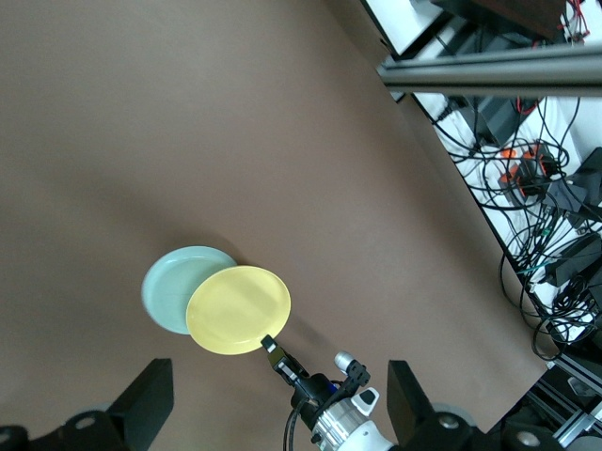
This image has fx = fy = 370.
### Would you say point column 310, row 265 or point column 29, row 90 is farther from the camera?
Point column 310, row 265.

